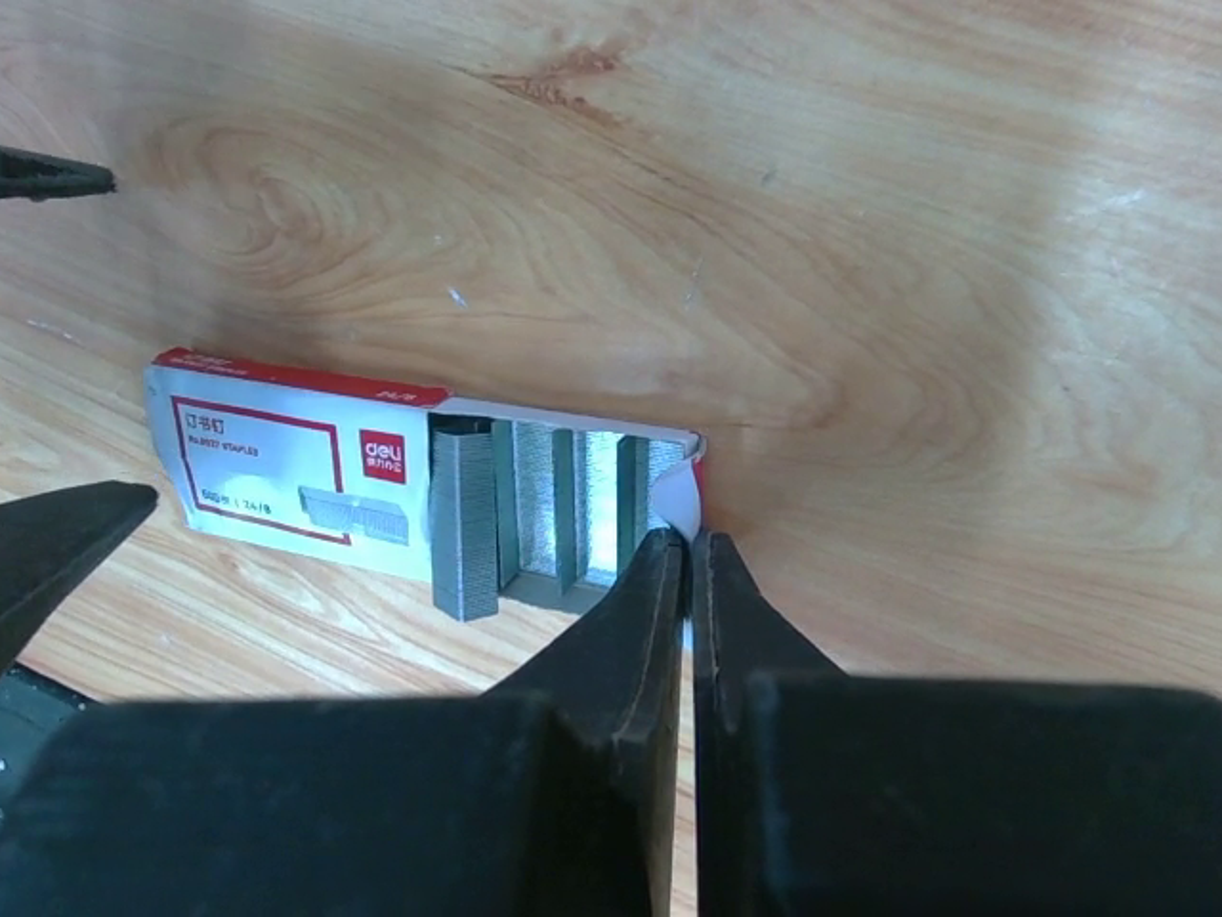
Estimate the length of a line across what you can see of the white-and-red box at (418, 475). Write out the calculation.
Real size ≈ 3.9 cm
Endpoints: (404, 575), (432, 386)
Size in the image = √((432 − 404)² + (575 − 386)²) = 191 px
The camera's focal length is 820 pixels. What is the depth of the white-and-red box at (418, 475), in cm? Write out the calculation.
Depth = focal length × real size ÷ size in the image = 820 × 3.9 ÷ 191 = 16.7 cm
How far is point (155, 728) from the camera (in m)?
0.033
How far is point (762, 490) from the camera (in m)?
0.148
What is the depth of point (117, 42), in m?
0.155
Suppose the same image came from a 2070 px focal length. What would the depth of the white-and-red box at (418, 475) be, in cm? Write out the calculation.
Depth = focal length × real size ÷ size in the image = 2070 × 3.9 ÷ 191 = 42.3 cm
